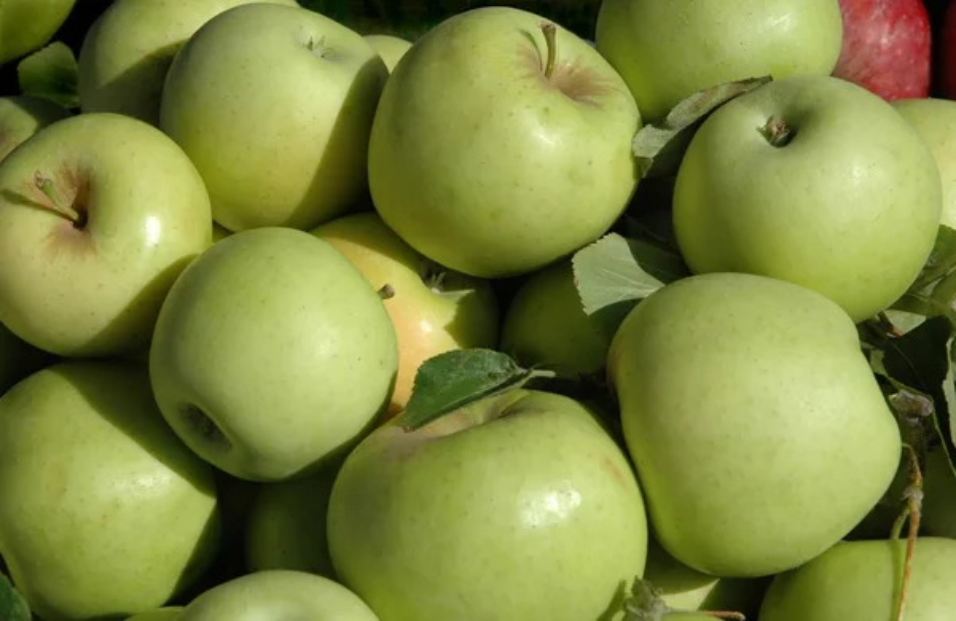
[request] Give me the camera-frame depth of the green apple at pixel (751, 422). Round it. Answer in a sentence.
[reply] The green apple at pixel (751, 422) sits 39 cm from the camera.
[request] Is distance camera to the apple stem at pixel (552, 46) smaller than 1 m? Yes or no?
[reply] Yes
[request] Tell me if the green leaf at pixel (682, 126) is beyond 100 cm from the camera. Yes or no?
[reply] No
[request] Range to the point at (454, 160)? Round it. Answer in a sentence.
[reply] Seen from the camera, the point at (454, 160) lies at a depth of 43 cm.
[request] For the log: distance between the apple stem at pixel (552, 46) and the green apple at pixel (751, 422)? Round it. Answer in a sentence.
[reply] A straight line from the apple stem at pixel (552, 46) to the green apple at pixel (751, 422) would be 12 cm long.
